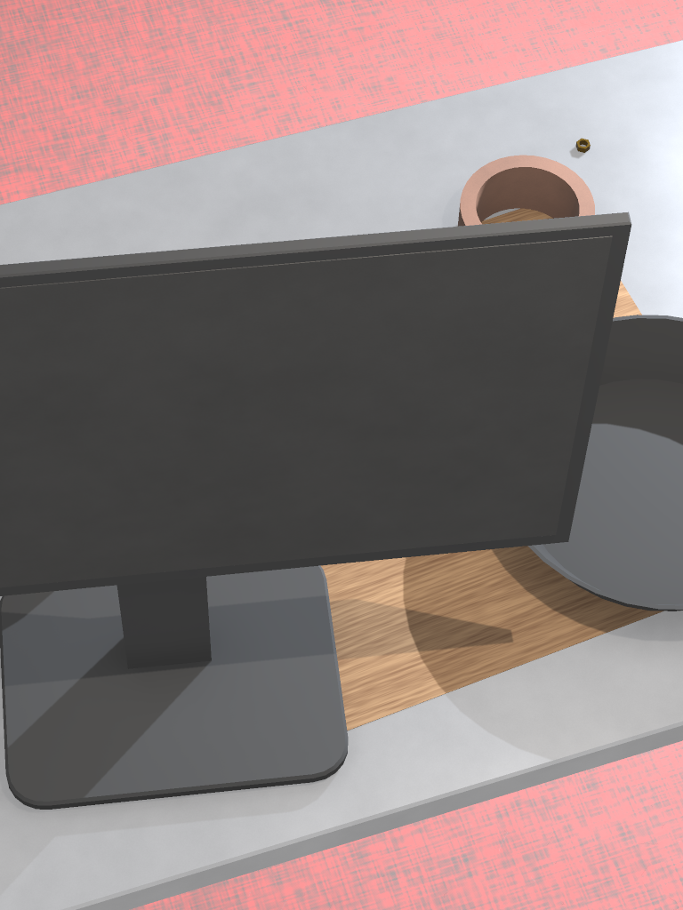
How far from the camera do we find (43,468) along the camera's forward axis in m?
1.25

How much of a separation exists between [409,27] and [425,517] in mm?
1781

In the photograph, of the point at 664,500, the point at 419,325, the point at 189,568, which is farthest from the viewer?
the point at 664,500

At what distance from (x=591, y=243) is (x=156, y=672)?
0.49 metres

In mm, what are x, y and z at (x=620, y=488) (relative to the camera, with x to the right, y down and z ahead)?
(194, 23, 1567)

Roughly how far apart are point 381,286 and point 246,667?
1.345 feet

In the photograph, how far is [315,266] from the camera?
3.692 ft

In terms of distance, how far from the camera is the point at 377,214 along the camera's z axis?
67.05 inches

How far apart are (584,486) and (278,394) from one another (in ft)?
1.35

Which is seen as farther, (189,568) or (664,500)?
(664,500)

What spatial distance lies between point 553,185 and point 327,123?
1.28 metres

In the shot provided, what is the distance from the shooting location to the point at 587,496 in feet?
5.13

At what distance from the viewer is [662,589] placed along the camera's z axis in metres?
1.52

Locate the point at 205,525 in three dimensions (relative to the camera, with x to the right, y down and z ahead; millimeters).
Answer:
(-79, 41, 1319)

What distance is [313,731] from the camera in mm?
1454

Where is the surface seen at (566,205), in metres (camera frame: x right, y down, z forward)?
(0.167, -0.186, 1.679)

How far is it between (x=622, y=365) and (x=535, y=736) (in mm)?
296

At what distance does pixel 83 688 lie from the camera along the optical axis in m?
1.47

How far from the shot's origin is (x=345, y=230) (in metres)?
1.69

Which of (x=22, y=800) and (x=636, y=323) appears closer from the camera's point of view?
(x=22, y=800)

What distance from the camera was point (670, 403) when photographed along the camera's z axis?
1608 millimetres

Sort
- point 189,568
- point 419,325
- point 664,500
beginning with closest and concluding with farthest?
point 419,325
point 189,568
point 664,500
